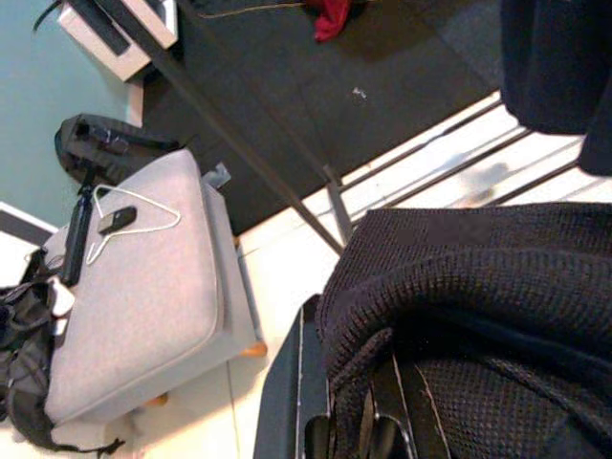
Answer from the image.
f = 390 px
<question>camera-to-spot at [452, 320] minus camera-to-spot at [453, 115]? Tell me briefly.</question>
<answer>I'd say -99.6cm.</answer>
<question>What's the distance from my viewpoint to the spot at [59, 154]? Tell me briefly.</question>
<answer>It's 131.6cm away.</answer>
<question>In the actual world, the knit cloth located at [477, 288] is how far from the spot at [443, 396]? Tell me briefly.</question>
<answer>My estimate is 2.4cm.</answer>
